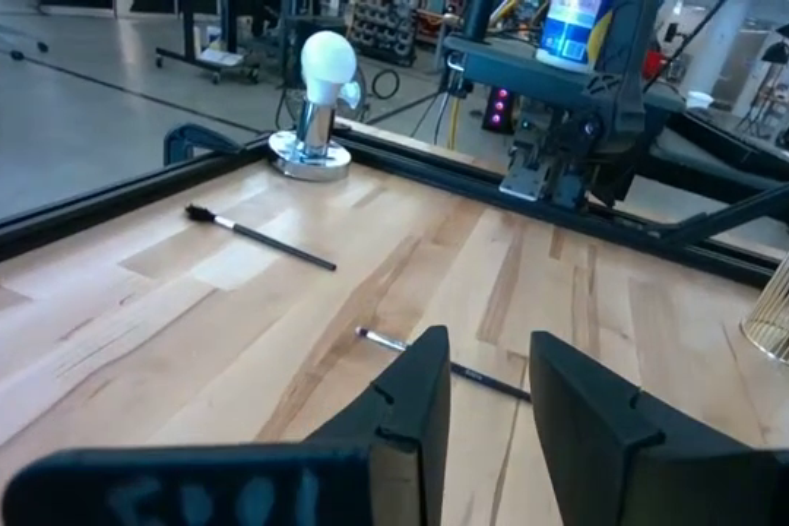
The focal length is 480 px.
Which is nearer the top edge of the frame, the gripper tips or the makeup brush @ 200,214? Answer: The makeup brush @ 200,214.
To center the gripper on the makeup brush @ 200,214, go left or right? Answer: Left.
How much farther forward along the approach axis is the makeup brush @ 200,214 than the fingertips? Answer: 12 in.
